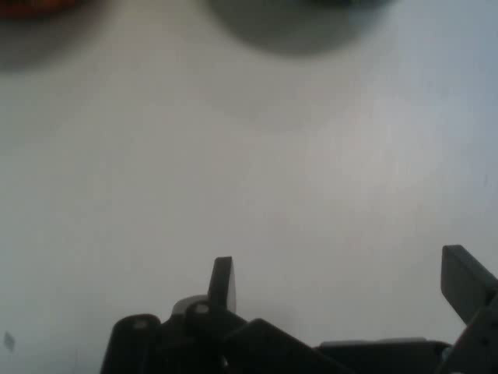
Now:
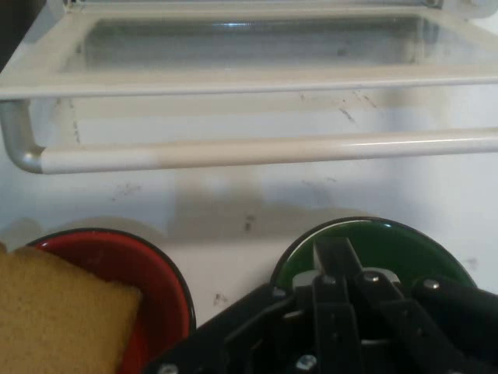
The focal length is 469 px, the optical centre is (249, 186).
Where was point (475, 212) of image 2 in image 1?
out of view
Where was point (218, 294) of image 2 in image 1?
out of view
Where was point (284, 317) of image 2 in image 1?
moved
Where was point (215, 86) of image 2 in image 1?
out of view
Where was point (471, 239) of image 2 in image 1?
out of view
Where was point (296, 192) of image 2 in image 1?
out of view
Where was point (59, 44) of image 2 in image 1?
out of view
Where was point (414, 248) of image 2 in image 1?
out of view
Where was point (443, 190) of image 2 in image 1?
out of view
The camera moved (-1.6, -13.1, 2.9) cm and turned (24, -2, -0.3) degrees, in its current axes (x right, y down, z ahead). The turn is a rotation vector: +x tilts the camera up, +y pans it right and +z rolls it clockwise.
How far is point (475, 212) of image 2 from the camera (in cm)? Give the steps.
Same point in image 1: out of view, so can't triangulate
Depth by eye: about 43.2 cm
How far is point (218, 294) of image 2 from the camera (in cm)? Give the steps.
Same point in image 1: out of view, so can't triangulate
Depth by eye: about 38.0 cm
